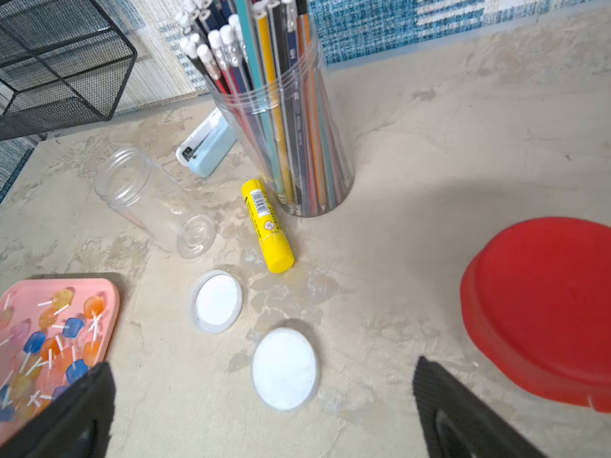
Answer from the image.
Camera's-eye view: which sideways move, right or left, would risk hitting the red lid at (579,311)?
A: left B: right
B
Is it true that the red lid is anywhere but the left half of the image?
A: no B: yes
B
